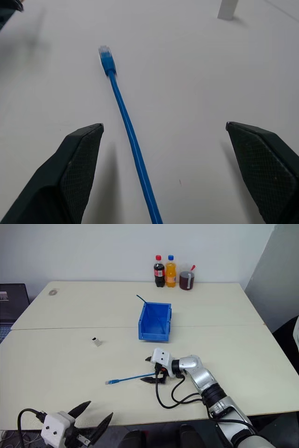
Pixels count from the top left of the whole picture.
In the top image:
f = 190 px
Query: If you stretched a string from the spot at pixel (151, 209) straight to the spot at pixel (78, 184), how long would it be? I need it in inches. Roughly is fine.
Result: About 2 inches
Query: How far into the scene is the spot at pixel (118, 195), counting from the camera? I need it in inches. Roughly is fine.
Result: About 4 inches
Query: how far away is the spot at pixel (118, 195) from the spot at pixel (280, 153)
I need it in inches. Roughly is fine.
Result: About 3 inches
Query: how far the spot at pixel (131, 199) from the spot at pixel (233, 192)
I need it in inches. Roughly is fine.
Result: About 2 inches
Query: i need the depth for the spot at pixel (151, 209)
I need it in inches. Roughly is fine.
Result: About 4 inches
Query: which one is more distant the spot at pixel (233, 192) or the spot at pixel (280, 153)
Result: The spot at pixel (233, 192)
